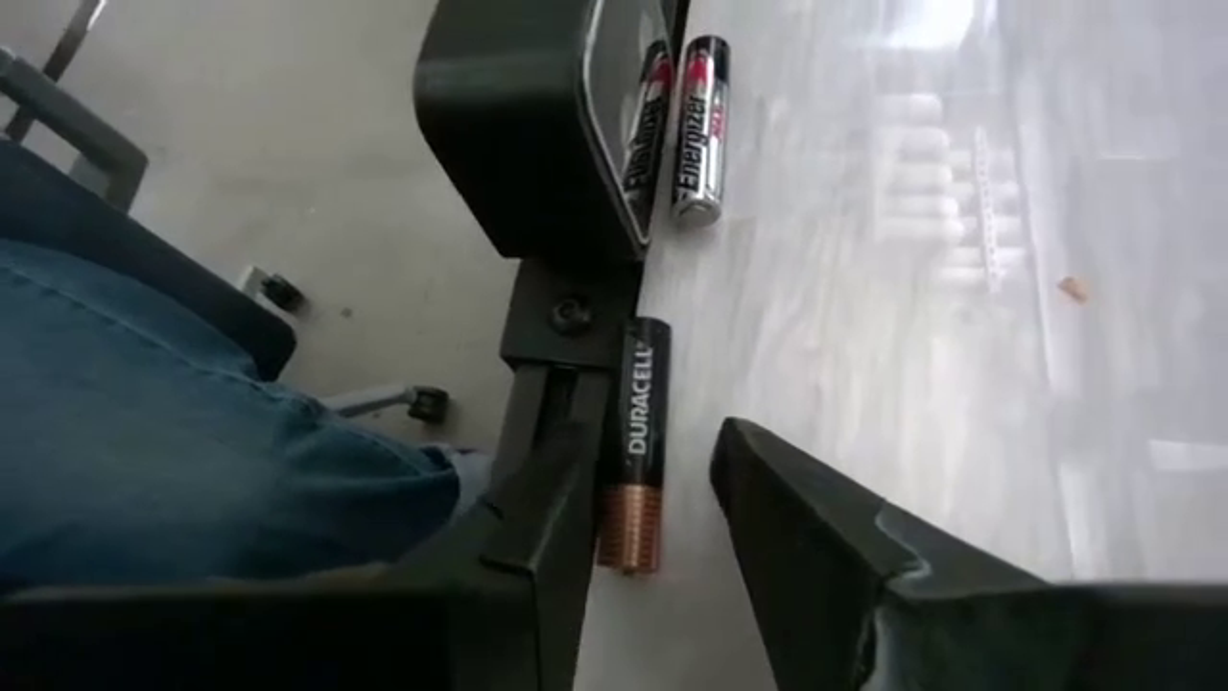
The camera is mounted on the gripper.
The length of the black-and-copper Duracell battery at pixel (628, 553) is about 3.7 cm.
